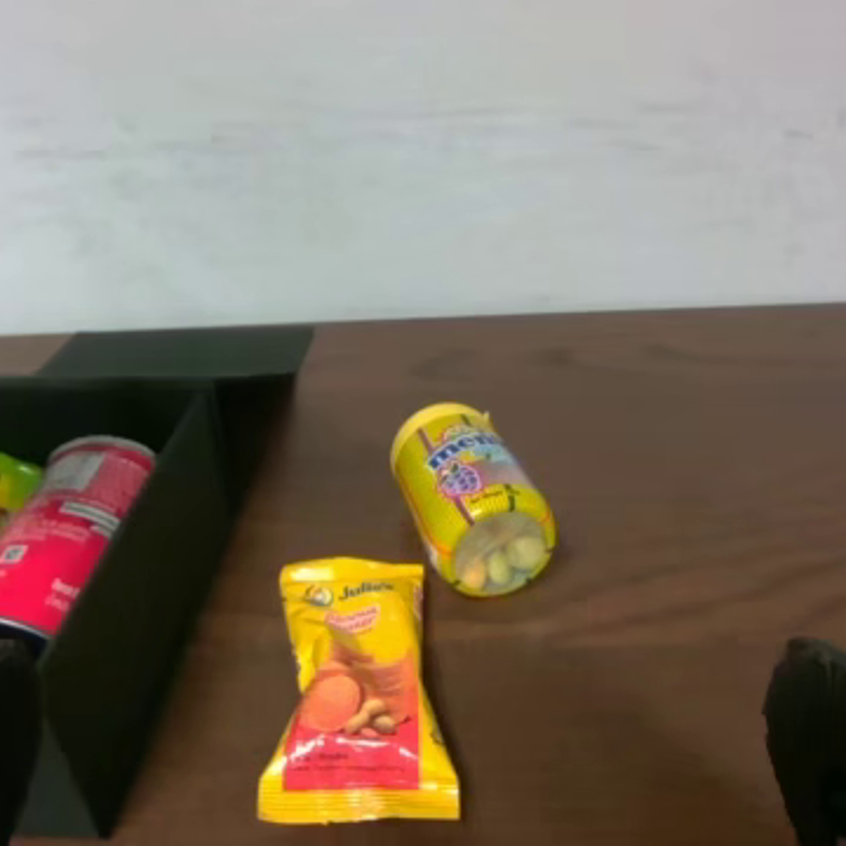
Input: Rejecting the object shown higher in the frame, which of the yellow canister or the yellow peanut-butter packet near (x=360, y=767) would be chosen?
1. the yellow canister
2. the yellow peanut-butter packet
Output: 2
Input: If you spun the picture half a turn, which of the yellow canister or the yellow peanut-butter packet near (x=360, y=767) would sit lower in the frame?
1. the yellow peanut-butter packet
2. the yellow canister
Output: 2
